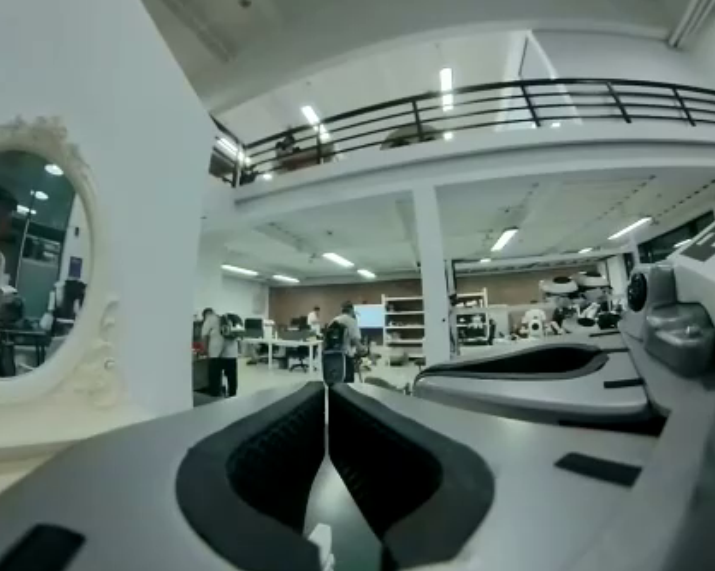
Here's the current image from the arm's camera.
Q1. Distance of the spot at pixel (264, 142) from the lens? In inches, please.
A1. I'd say 129.3 inches.

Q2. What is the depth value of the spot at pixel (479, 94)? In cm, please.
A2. About 269.2 centimeters from the camera.

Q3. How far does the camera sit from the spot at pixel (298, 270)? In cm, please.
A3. Roughly 567.8 centimeters.

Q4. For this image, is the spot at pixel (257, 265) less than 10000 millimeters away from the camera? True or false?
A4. true

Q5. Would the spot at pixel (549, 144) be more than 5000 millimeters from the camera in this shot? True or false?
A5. false

